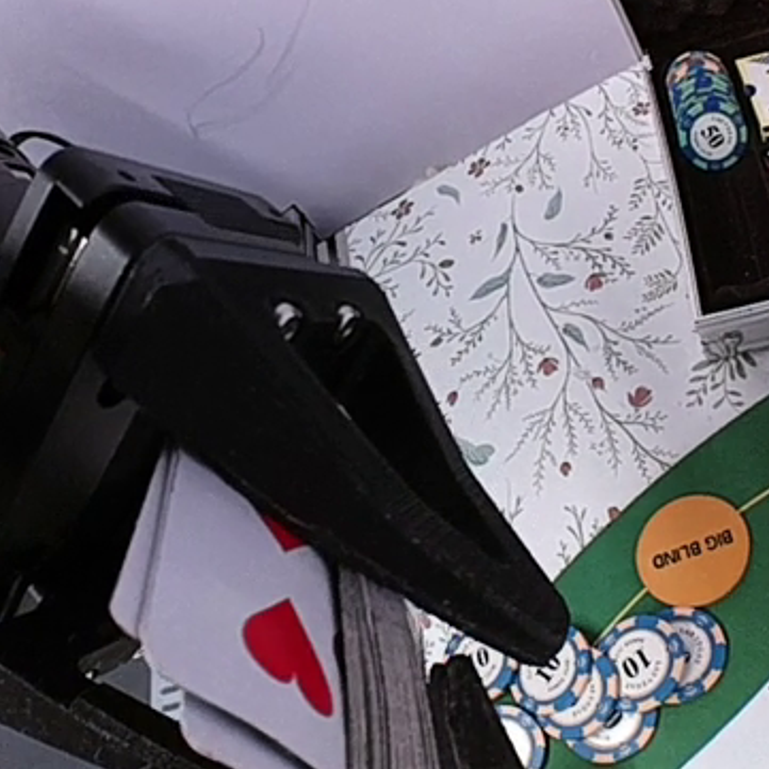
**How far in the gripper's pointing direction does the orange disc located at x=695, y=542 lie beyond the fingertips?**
0.141 meters more.

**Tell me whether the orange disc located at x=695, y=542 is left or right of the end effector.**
It's right for the orange disc located at x=695, y=542.

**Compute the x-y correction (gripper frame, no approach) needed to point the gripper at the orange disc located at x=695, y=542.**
Go 0.129 meters right and 0.112 meters down.

